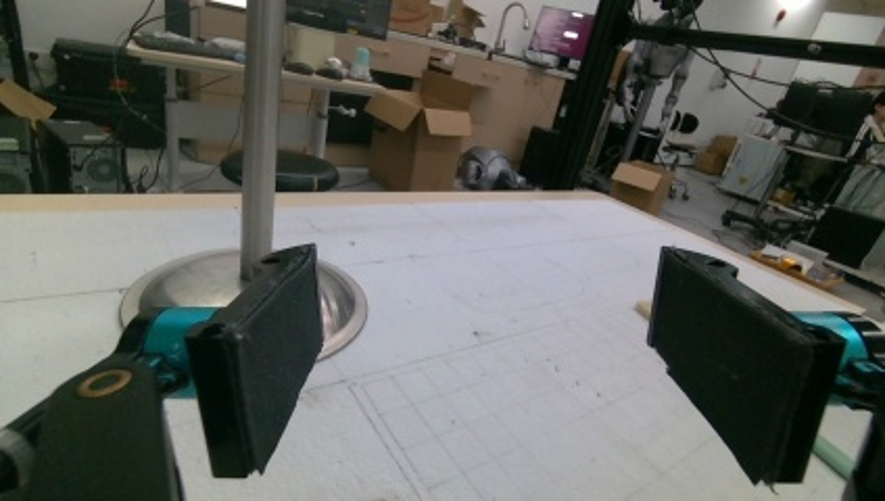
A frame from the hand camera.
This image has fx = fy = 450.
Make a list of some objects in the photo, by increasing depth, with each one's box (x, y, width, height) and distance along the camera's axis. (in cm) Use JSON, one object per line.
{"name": "computer monitor", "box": [647, 248, 198, 236], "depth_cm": 7.5}
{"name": "metal pole stand", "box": [121, 0, 246, 359], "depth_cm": 30.0}
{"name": "white desk", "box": [0, 192, 850, 309], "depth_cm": 30.8}
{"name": "black round stool", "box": [219, 150, 119, 42], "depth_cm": 119.6}
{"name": "black computer tower", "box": [0, 117, 42, 77], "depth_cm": 125.5}
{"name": "black computer tower", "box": [38, 119, 91, 75], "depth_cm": 138.4}
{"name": "white desk", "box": [127, 42, 257, 150], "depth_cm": 182.8}
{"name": "cardboard box", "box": [365, 71, 109, 119], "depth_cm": 228.4}
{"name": "cardboard box", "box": [609, 161, 65, 54], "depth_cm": 282.4}
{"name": "humanoid robot", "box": [618, 0, 85, 161], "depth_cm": 314.6}
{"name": "computer monitor", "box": [530, 6, 65, 59], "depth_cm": 348.2}
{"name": "black office chair", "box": [662, 111, 37, 89], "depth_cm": 368.4}
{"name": "cardboard box", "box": [710, 136, 27, 23], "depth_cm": 459.7}
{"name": "cardboard box", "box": [695, 150, 33, 25], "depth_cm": 469.5}

